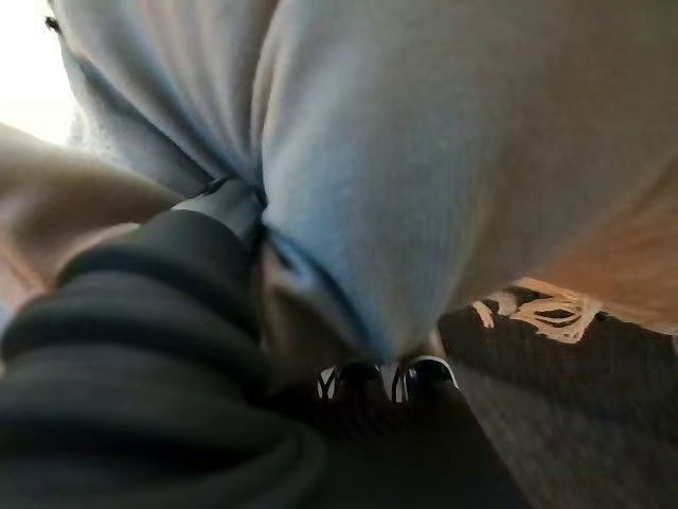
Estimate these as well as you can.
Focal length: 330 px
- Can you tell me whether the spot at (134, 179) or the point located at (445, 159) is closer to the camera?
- the point located at (445, 159)
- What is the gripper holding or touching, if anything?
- The tip of the gripper is touching a piece of soft, greyish-beige fabric.
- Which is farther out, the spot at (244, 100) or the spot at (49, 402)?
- the spot at (244, 100)
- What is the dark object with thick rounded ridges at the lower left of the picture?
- A gripper finger
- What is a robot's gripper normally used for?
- It is used for grasping and holding objects.
